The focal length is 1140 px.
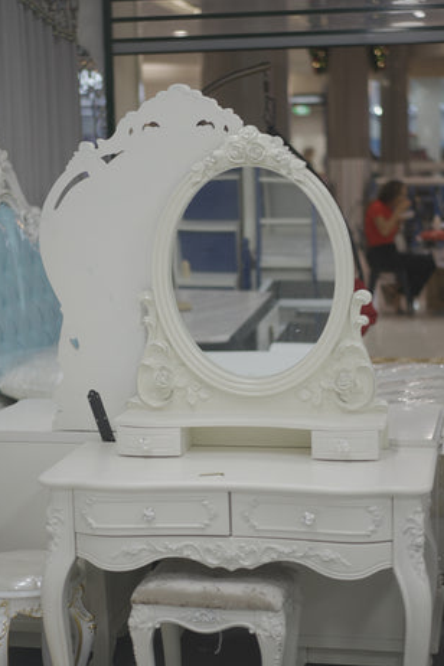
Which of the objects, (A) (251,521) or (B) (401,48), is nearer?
(A) (251,521)

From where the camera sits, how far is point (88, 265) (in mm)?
2982

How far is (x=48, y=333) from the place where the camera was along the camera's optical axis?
507cm

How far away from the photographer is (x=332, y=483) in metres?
2.56

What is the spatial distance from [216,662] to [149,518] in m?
0.88

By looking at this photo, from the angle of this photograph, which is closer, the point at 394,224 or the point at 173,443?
the point at 173,443

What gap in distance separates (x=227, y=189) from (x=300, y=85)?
14.9 m

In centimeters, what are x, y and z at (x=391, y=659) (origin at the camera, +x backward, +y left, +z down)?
(-313, -47, 90)

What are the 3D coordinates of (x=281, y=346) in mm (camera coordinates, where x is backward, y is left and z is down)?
(-2823, -148, 34)

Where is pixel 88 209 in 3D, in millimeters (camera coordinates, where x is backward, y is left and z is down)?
(-2973, 348, -322)

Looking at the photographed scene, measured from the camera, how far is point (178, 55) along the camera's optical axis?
6.91 metres

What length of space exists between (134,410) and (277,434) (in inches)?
14.5

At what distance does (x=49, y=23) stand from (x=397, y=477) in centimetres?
375

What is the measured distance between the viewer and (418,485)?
2.53m

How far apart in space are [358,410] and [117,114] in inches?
158

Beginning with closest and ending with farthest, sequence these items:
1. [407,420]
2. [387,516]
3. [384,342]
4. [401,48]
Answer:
[387,516]
[407,420]
[384,342]
[401,48]

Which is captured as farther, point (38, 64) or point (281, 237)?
point (38, 64)

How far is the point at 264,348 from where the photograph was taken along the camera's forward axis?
2.85 meters

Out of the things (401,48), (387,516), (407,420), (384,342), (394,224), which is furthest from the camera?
(401,48)

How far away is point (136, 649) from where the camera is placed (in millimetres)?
2687

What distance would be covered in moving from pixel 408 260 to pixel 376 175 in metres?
4.42

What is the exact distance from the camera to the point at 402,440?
2.86m

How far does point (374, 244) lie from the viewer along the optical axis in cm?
987
